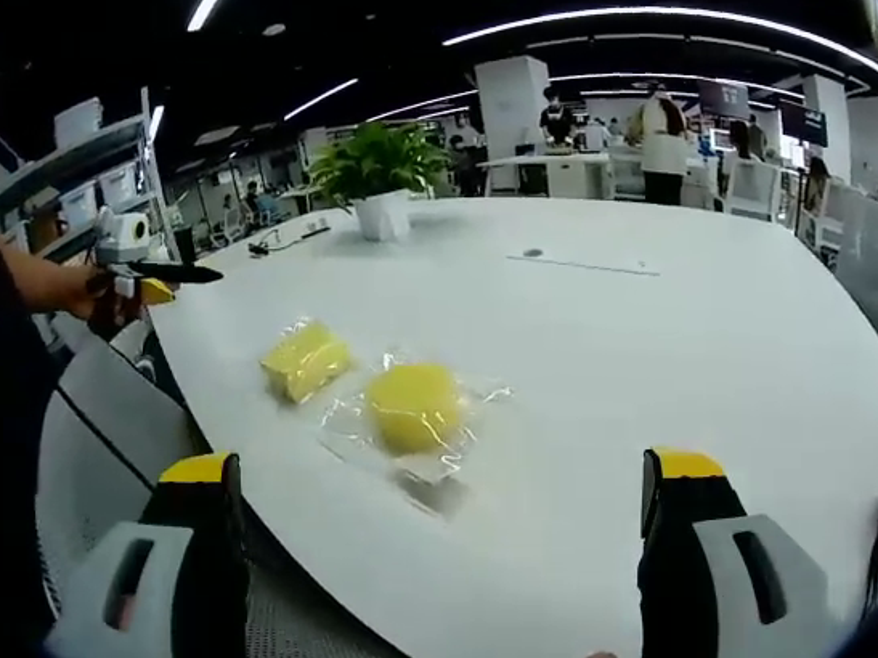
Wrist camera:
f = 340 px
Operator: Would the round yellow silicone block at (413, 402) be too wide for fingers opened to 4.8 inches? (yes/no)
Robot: No.
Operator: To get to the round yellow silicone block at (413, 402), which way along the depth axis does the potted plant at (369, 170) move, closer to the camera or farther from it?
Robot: Closer.
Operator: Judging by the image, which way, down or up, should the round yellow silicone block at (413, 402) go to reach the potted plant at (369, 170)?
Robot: Up.
